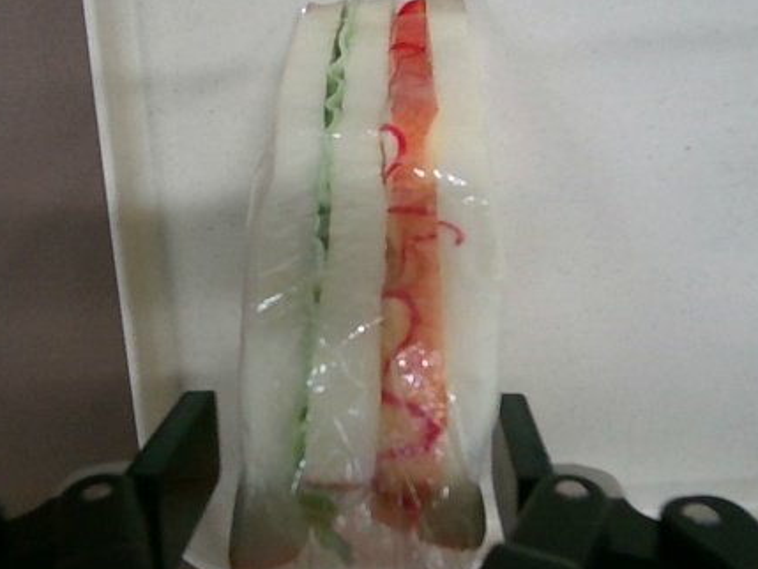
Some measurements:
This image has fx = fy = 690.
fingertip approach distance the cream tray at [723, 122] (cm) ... 6
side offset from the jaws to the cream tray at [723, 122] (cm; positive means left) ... -11
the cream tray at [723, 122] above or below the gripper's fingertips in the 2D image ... above
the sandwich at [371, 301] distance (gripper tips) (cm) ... 4
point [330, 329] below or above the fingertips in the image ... above
